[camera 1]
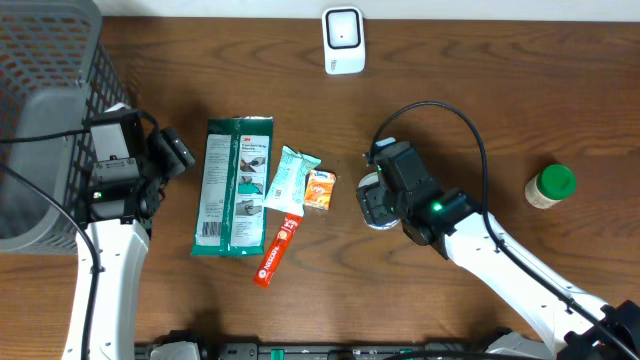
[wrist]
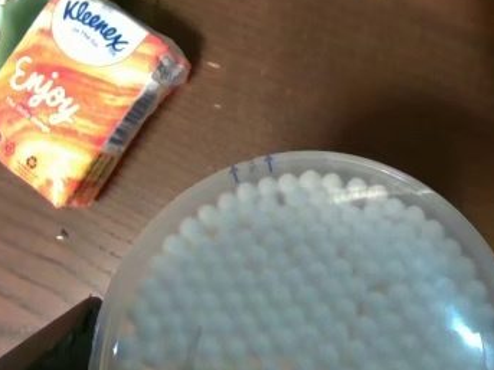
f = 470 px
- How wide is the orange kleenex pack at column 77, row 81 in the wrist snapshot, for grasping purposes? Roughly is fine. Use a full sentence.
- For the orange kleenex pack at column 77, row 81 in the wrist snapshot, the width is 0.07 meters.
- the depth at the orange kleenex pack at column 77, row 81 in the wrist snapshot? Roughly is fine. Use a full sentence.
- In camera coordinates, the orange kleenex pack at column 77, row 81 in the wrist snapshot has a depth of 0.17 meters.
